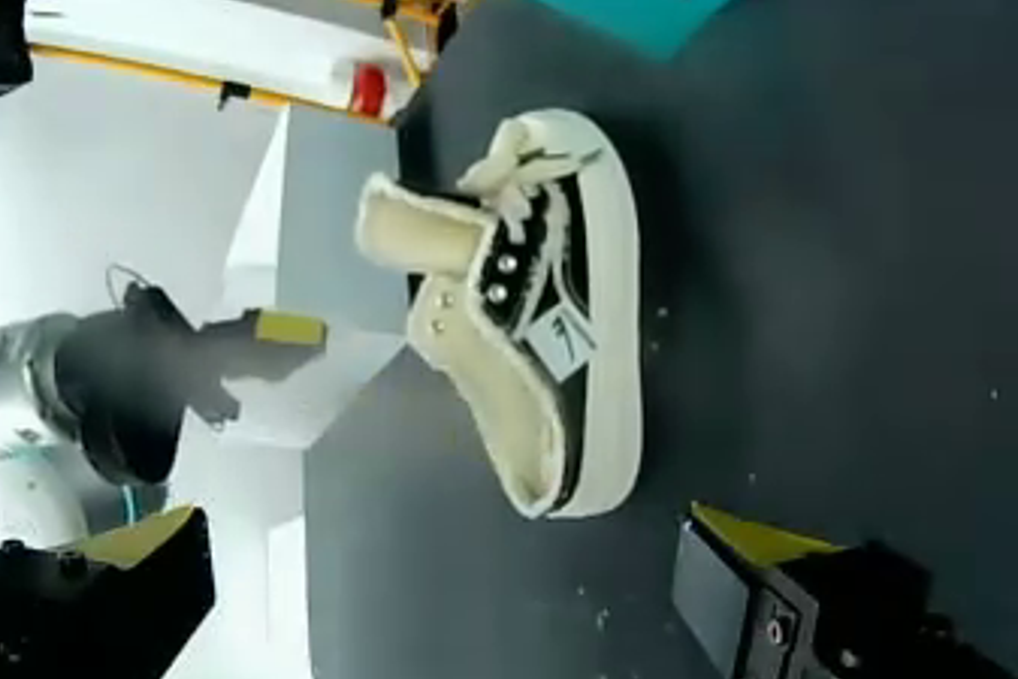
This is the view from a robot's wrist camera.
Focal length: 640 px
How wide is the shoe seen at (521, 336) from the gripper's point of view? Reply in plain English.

That'd be about 5.1 inches.

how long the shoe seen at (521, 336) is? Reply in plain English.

Around 8.4 inches, longest side.

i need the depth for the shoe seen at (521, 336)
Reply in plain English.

Its depth is about 13.1 inches.

